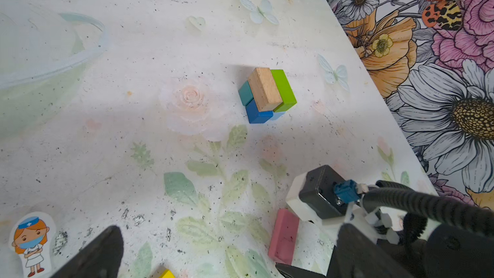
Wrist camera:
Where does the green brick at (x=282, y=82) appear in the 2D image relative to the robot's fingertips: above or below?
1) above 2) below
1
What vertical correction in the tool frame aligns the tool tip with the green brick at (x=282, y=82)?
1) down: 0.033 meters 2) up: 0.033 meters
1
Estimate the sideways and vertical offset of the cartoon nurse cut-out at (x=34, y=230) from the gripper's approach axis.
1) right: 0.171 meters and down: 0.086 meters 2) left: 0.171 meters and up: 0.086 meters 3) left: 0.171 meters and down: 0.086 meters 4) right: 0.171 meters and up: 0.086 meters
3
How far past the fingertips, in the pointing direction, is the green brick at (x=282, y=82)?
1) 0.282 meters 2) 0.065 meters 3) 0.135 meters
1
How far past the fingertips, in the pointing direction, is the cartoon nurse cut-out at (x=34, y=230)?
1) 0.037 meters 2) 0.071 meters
2
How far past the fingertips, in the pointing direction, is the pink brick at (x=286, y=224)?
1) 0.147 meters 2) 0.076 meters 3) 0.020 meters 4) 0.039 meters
1
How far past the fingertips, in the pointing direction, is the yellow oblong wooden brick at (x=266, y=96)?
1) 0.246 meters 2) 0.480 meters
1
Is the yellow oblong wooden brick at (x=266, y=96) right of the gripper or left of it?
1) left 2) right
2
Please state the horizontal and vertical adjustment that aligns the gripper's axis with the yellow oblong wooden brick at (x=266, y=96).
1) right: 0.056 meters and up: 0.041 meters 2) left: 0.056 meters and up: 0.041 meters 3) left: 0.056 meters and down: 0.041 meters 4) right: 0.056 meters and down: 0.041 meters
4
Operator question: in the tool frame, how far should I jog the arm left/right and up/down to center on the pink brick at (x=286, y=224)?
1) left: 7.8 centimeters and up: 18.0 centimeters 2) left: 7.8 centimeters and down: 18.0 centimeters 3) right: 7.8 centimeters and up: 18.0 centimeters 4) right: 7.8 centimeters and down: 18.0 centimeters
4
